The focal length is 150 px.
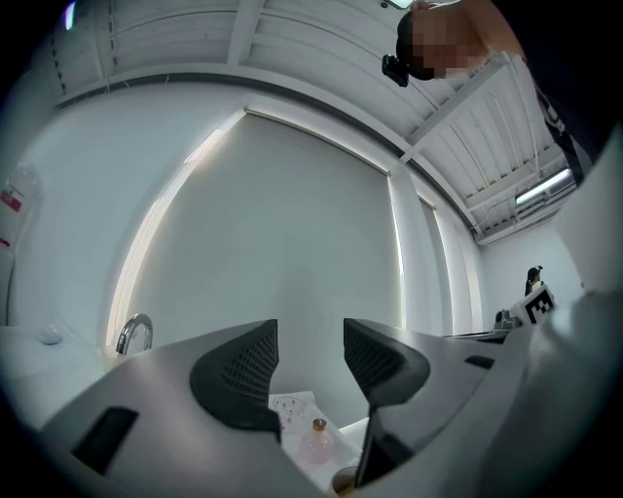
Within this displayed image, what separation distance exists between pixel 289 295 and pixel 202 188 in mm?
724

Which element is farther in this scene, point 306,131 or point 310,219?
point 306,131

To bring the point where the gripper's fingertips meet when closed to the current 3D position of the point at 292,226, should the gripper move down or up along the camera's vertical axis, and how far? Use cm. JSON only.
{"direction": "up", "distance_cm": 18.2}

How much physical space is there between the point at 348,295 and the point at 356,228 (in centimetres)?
46.7

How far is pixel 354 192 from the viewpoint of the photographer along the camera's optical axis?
1.130 m

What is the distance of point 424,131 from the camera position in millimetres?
1106

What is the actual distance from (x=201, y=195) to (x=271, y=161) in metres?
0.497

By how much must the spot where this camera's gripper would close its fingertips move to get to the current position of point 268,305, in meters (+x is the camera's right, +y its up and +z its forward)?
(-0.200, -0.195, 0.500)

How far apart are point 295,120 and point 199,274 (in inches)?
57.44

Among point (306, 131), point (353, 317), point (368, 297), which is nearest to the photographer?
point (353, 317)

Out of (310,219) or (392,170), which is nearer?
(310,219)

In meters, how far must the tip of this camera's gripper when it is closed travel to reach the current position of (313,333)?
0.639

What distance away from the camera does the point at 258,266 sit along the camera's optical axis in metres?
0.650

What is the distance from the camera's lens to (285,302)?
646 mm

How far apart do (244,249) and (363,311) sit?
73.1 cm

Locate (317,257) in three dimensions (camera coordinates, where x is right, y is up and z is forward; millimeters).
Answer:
(33, -42, 792)

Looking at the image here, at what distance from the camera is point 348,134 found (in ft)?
3.894

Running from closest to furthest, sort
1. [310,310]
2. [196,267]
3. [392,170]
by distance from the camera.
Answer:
[196,267], [310,310], [392,170]

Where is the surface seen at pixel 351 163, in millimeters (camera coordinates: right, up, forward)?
(388, 833, 1281)

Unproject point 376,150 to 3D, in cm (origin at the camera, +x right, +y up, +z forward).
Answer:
(67.1, 103.8, 128.9)

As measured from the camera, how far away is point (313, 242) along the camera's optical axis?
81.3 cm

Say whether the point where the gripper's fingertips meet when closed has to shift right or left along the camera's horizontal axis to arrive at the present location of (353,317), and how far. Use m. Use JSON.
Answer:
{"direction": "right", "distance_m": 0.225}

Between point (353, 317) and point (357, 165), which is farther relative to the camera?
point (357, 165)

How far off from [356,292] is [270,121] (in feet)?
5.170

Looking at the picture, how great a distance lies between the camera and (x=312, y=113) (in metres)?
1.033

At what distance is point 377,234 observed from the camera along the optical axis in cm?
106.6

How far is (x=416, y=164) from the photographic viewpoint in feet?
5.132
